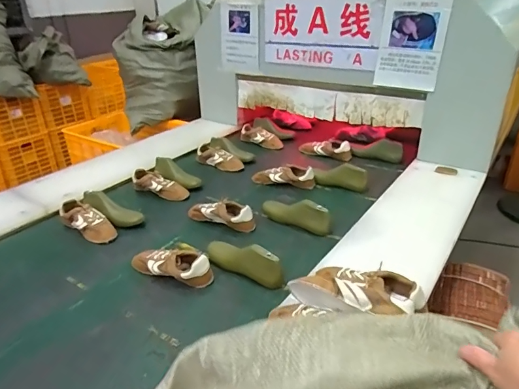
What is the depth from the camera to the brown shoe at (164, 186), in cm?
138.9
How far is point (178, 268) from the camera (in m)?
0.971
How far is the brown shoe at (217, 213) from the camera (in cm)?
122.7
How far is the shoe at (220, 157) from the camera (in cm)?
164.2
